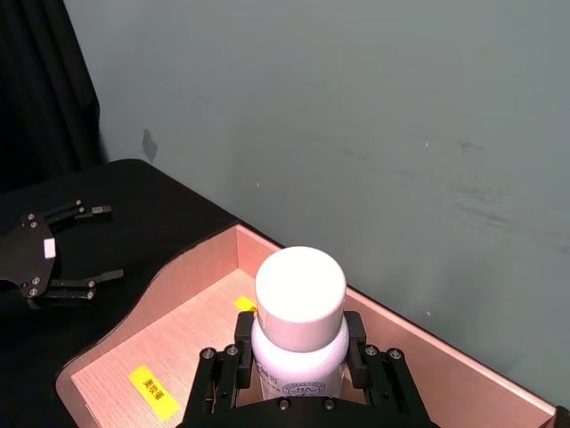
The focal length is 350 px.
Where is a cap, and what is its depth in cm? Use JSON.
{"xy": [299, 287], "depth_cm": 12.6}
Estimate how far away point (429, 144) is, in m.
0.333
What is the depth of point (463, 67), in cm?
28.8
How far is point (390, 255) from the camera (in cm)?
41.8
